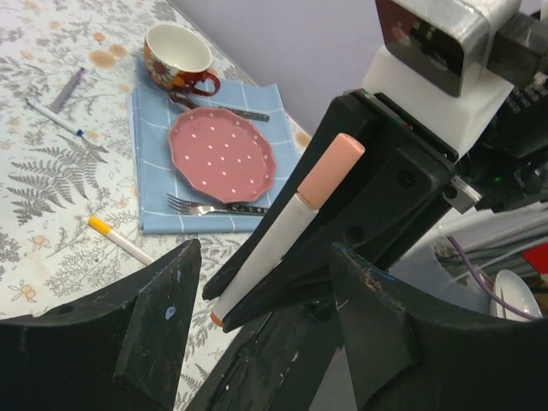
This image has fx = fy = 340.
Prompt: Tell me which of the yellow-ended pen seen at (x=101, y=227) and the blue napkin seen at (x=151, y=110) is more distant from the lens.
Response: blue napkin

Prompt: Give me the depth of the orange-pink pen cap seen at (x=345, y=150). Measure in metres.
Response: 0.14

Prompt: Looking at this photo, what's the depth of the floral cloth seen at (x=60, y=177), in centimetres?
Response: 45

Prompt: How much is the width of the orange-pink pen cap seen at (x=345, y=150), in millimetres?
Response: 13

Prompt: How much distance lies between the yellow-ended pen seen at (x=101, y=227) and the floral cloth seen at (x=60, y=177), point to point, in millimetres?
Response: 92

